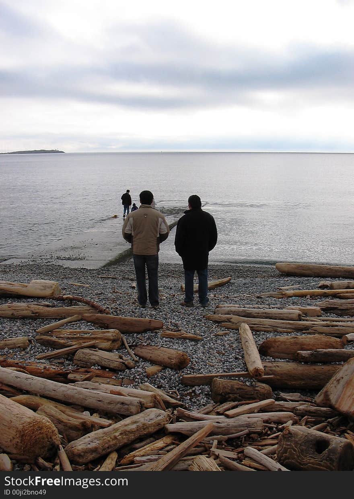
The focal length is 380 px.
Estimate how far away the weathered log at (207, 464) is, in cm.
399.8
